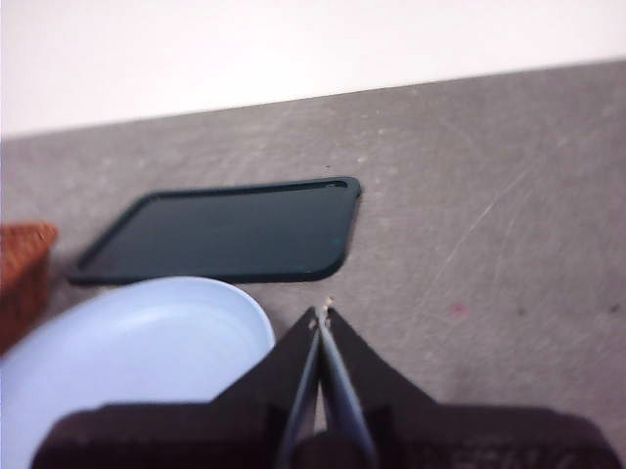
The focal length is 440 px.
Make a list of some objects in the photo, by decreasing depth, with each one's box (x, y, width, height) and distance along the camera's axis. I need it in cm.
black cutting board: [67, 177, 293, 107], 40.2 cm
brown wicker basket: [0, 222, 57, 132], 39.0 cm
white plate: [1, 277, 274, 192], 32.5 cm

